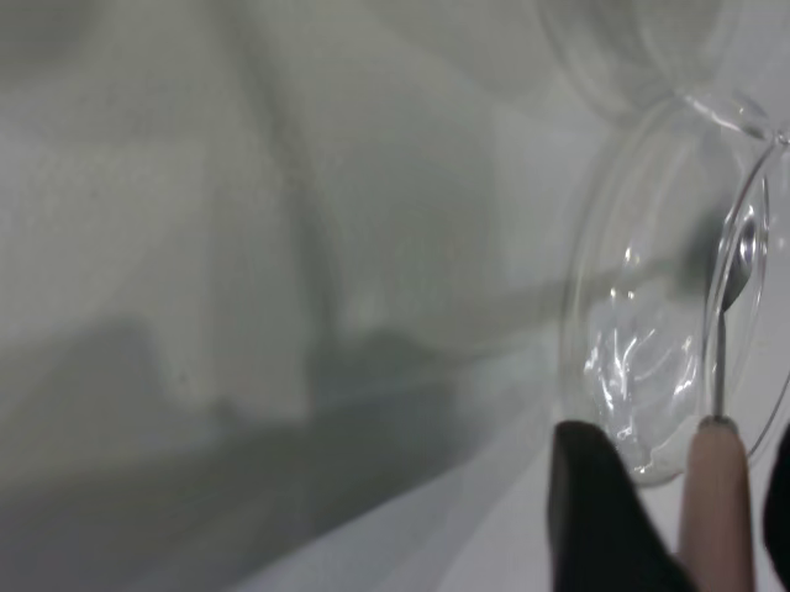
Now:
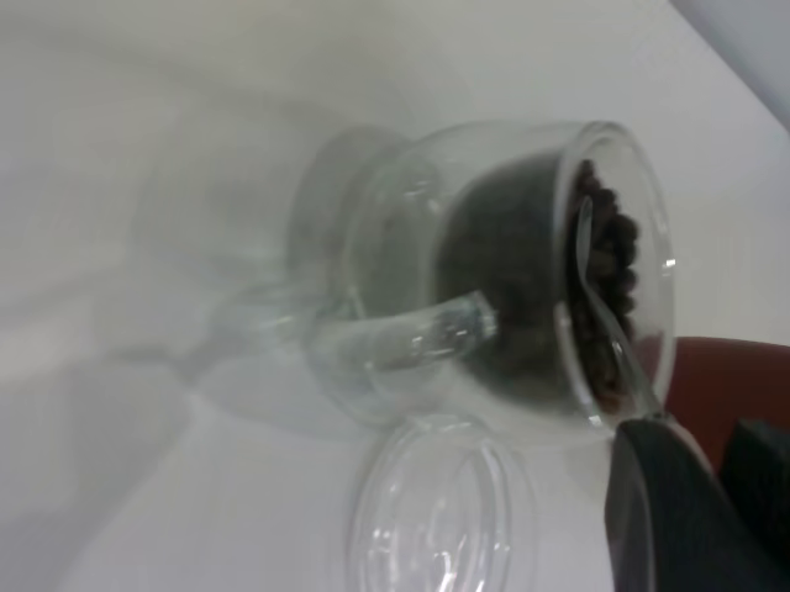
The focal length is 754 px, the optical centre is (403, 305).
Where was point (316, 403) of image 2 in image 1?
[516, 56]
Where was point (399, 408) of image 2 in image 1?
[627, 95]
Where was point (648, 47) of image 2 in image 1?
out of view
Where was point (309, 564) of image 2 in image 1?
[490, 322]
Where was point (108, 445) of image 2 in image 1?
[153, 44]
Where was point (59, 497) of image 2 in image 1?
[56, 136]
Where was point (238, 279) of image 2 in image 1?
out of view
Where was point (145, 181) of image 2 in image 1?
out of view
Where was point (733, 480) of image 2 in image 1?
on the gripper
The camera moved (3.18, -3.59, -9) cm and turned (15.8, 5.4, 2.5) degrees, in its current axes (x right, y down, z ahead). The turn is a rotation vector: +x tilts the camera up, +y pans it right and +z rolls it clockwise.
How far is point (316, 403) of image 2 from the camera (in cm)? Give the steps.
Same point in image 1: (516, 56)
Lens distortion: small
Without the rotation = (516, 56) rotated by (-15.8, -5.4, -2.5) degrees = (434, 271)
Shift in y = 271 - 403 = -132 px
Pixels from centre = 271 - 305 = -34 px
Depth = (focal length * move down - pixels from centre * move ahead) / shift = (754 * (-3.59) - (-34) * (-9)) / (-132) = (-2706.86 - 306) / (-132) = -3012.86 / (-132) = 22.8 cm
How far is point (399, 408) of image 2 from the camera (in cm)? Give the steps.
Same point in image 1: (627, 95)
Lens distortion: small
Without the rotation = (627, 95) rotated by (-15.8, -5.4, -2.5) degrees = (540, 303)
Shift in x = 540 - 399 = 141 px
Pixels from centre = 540 - 403 = 137 px
Depth = (focal length * move right - pixels from centre * move ahead) / shift = (754 * 3.18 - 137 * (-9)) / 141 = (2397.72 - (-1233)) / 141 = 3630.72 / 141 = 25.7 cm
